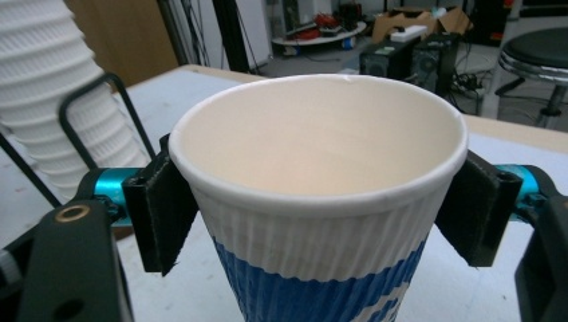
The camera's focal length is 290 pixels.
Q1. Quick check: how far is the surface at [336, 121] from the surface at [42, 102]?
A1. 21.0 centimetres

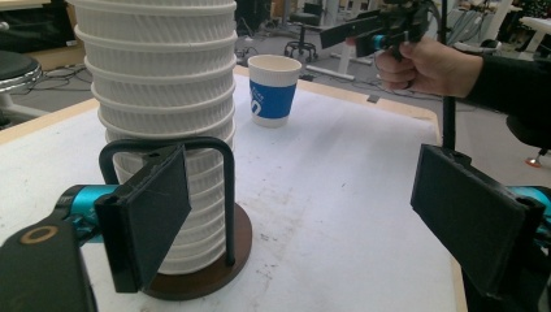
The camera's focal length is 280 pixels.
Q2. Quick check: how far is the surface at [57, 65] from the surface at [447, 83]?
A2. 283.3 centimetres

